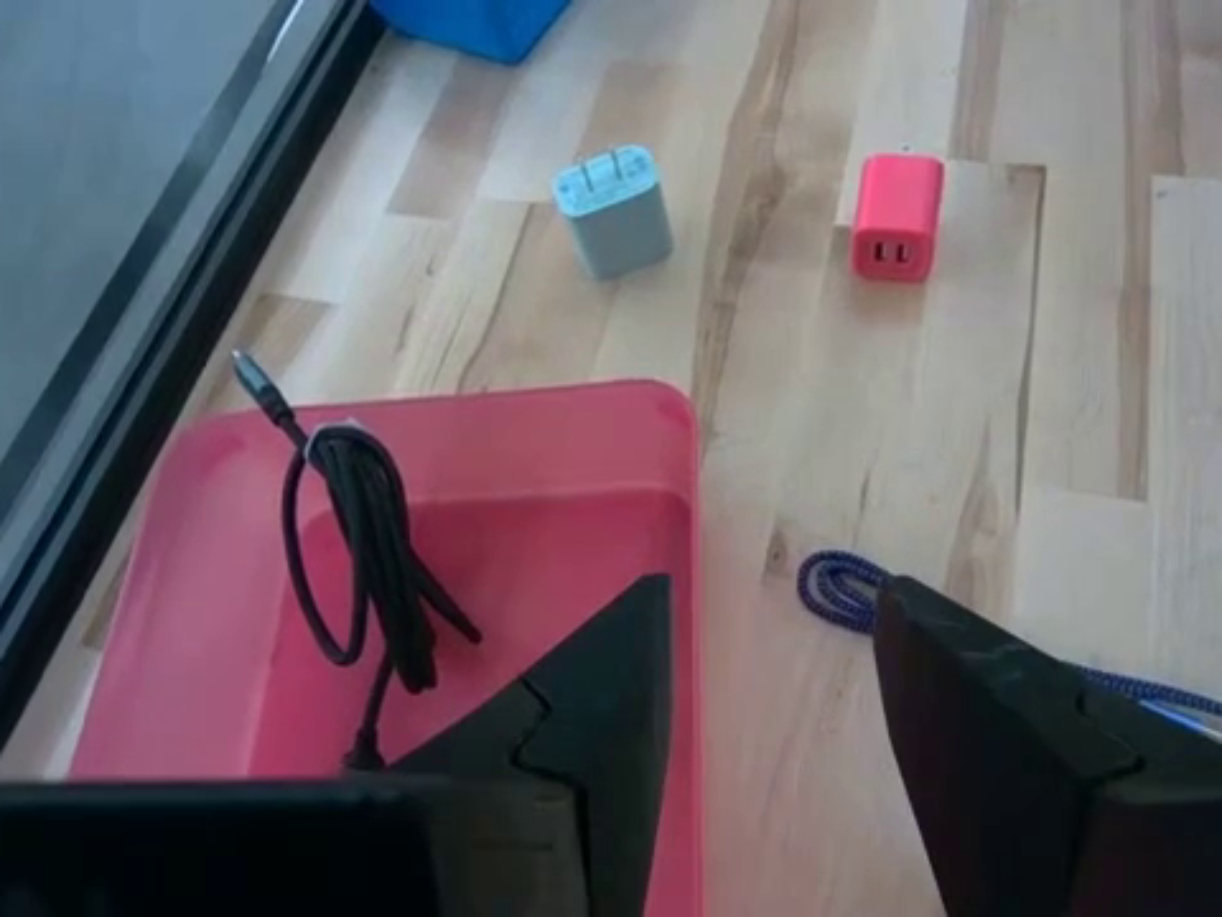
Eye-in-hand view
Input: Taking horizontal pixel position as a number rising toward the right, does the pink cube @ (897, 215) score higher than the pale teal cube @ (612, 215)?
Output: yes
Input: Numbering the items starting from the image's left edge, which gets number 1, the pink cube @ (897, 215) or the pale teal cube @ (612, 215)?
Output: the pale teal cube
